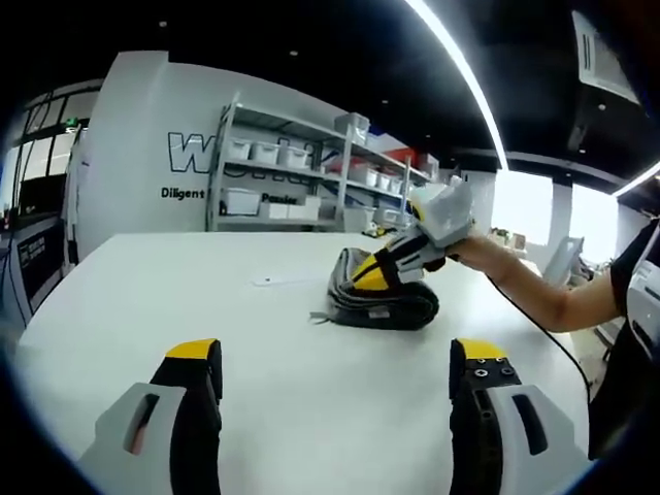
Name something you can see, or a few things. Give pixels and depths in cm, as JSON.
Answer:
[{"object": "folded towel", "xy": [381, 300], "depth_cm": 29.9}]

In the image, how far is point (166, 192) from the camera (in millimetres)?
1843

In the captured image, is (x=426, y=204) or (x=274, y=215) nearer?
(x=426, y=204)

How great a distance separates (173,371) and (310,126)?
2.672 m

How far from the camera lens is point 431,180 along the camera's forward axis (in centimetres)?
481.8

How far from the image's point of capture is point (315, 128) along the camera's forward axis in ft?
7.700

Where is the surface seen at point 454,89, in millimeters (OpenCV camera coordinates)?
(1845, -2413, 2314)

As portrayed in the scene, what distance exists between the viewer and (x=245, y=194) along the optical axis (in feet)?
7.116

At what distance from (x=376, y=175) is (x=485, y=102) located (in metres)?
2.087

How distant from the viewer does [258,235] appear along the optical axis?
94.1 cm

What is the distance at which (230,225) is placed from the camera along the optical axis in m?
2.409

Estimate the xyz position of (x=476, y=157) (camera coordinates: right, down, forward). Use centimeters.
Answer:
(423.9, -264.8, 506.9)

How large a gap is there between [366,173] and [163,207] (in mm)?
2784

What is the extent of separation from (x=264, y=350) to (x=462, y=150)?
652.4 cm

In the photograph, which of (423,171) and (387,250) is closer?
(387,250)

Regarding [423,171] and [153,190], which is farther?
[423,171]

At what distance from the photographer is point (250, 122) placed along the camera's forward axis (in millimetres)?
2176

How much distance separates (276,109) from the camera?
250.4 centimetres
